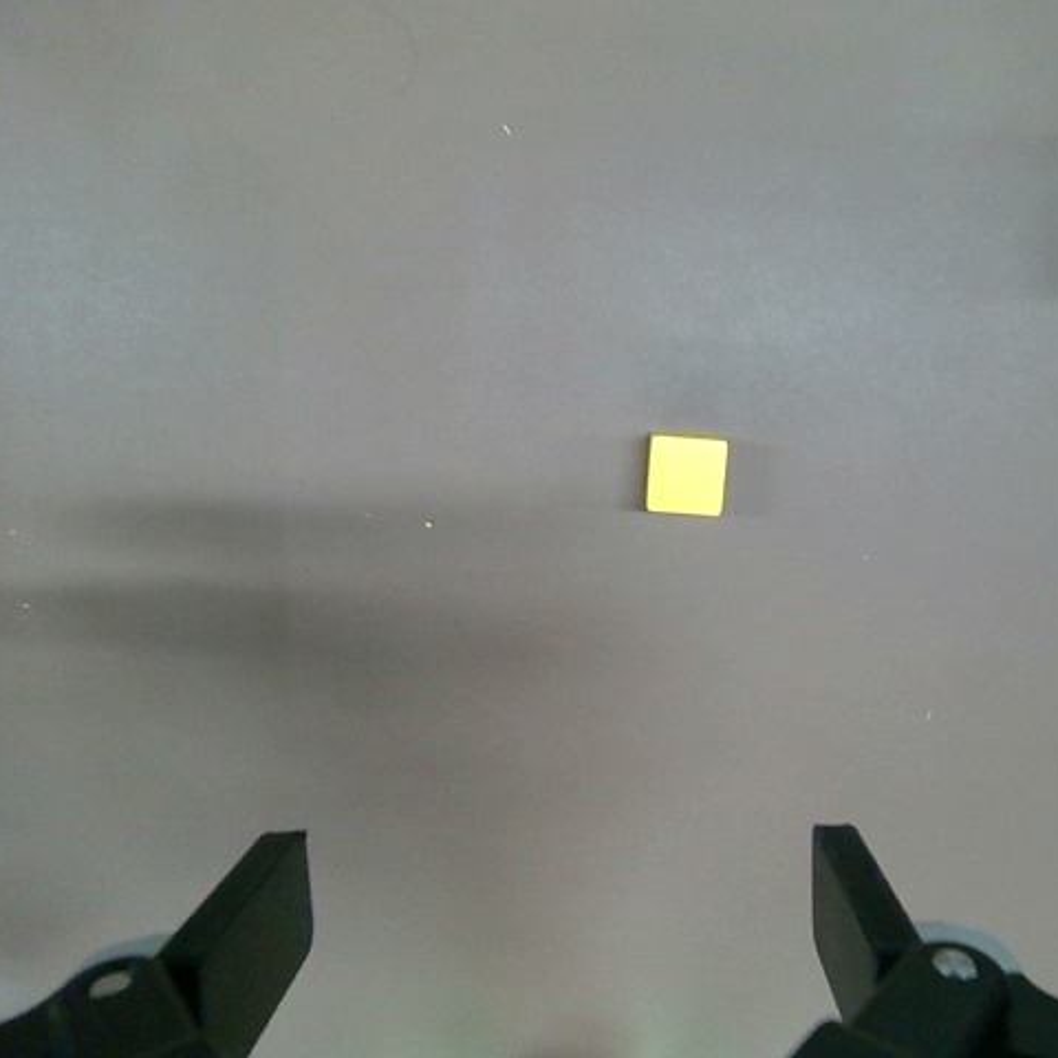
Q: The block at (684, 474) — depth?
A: 0.559 meters
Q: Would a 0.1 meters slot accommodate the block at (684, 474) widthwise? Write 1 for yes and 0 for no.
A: 1
